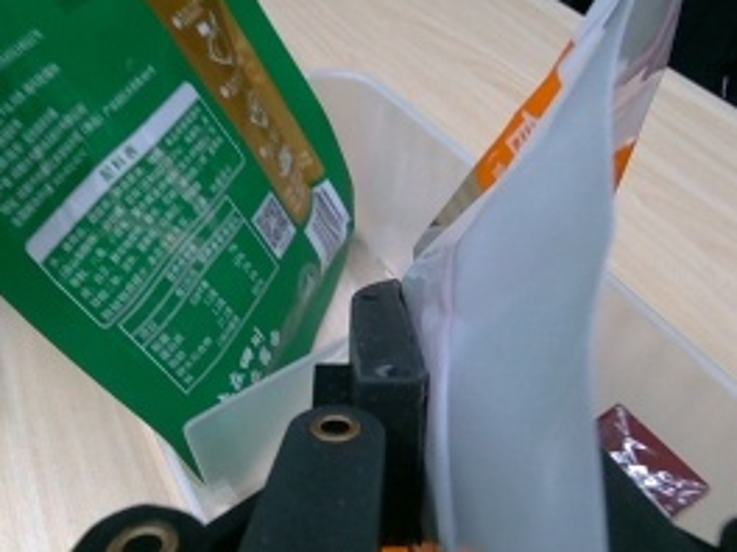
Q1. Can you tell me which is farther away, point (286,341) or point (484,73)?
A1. Point (484,73).

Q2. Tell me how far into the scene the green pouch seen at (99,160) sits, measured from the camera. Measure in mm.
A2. 184 millimeters.

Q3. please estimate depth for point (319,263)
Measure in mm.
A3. 280 millimeters.

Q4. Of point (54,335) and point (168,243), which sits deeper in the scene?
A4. Point (168,243).

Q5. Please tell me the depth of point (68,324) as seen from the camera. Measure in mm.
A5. 173 millimeters.

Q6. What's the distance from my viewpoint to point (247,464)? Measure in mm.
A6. 227 millimeters.

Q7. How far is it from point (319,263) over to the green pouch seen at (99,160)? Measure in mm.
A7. 118 millimeters.

